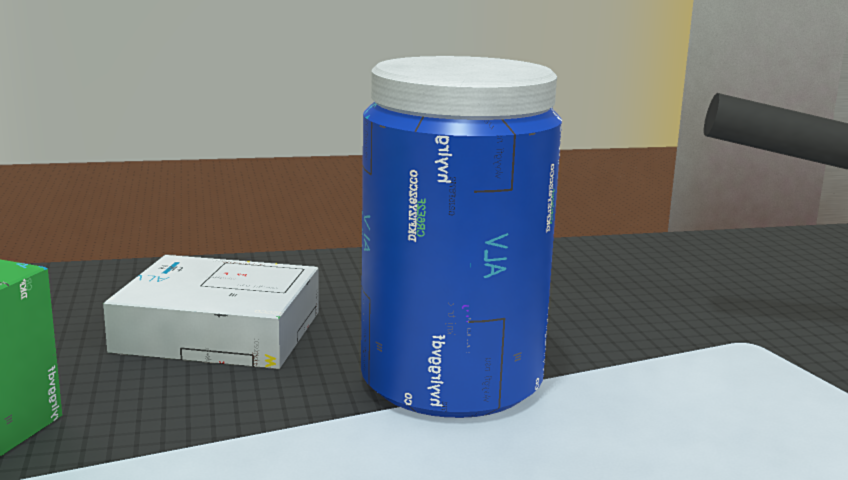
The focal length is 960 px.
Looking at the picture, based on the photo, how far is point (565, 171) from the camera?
4623mm

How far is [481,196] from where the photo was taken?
375 millimetres

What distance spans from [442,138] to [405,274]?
59 mm

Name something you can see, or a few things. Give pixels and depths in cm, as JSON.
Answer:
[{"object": "box", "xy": [213, 311], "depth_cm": 44.7}]

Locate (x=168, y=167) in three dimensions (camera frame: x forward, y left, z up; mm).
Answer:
(4485, 1191, 338)

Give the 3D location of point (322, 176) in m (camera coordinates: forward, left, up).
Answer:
(4.404, 0.465, 0.291)

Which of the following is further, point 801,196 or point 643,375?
point 801,196

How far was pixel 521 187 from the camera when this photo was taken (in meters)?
0.380

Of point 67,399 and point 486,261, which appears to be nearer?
point 486,261

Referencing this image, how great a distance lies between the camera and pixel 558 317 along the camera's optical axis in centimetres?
52.2

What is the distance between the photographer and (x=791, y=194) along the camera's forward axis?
1.302m

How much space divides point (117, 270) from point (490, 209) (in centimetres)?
28.7

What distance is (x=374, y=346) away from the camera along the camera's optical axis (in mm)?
414

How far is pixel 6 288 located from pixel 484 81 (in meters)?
0.196

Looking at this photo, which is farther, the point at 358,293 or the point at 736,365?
the point at 358,293

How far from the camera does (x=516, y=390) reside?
0.410 metres

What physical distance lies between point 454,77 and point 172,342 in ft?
0.625

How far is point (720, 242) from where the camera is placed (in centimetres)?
65.7
